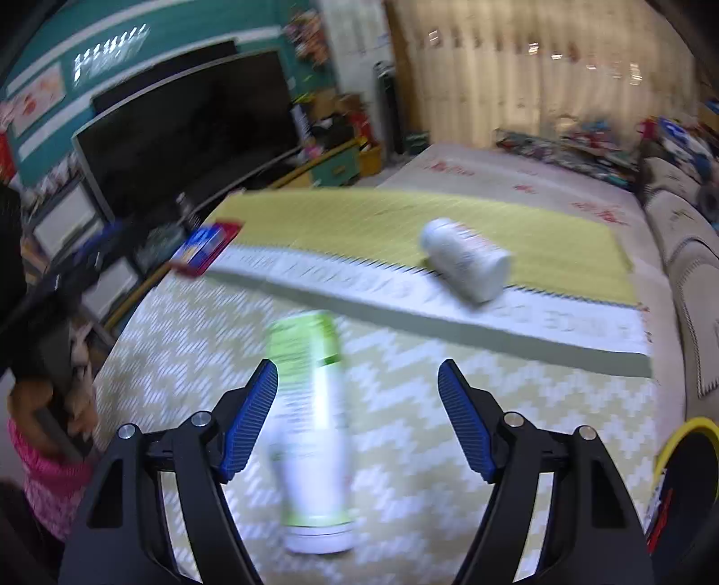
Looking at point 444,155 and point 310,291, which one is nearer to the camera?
point 310,291

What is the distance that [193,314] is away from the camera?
0.963 ft

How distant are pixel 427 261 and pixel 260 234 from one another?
0.242m

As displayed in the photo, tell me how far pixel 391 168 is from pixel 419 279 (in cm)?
223.7

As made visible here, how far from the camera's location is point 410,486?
14.3cm

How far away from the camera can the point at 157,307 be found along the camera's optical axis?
0.320 metres

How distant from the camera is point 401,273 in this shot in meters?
0.273

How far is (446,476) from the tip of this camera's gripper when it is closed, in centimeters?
9.8

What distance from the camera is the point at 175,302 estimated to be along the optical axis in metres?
0.319

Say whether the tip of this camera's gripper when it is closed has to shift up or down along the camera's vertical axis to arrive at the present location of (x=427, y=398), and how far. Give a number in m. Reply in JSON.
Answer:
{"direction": "down", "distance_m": 0.038}

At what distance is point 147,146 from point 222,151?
0.526m

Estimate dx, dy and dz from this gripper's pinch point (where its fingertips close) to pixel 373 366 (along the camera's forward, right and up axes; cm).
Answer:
(8.2, 1.2, -2.0)

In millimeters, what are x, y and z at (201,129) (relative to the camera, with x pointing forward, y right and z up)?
(1289, -962, 1020)

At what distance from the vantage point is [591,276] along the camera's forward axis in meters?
0.206

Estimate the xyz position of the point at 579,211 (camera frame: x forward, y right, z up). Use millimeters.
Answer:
(1144, 1268, 475)

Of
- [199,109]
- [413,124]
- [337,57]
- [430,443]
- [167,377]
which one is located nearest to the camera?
[430,443]

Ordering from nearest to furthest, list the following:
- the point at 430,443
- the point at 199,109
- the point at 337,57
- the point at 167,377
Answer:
the point at 430,443 < the point at 167,377 < the point at 199,109 < the point at 337,57

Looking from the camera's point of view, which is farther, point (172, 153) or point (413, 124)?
point (413, 124)

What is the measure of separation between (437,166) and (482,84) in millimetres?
1171

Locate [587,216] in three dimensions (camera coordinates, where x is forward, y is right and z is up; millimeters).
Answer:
(1102, 1294, 440)

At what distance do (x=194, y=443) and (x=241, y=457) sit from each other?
16mm

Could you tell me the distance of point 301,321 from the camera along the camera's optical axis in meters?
0.189

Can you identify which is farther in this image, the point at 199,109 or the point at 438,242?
the point at 199,109

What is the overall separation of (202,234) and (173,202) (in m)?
1.385

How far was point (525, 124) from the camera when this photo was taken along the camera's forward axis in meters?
1.854

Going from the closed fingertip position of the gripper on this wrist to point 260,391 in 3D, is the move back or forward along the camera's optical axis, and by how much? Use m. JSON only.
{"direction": "back", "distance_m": 0.037}

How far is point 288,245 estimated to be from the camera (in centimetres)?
34.6
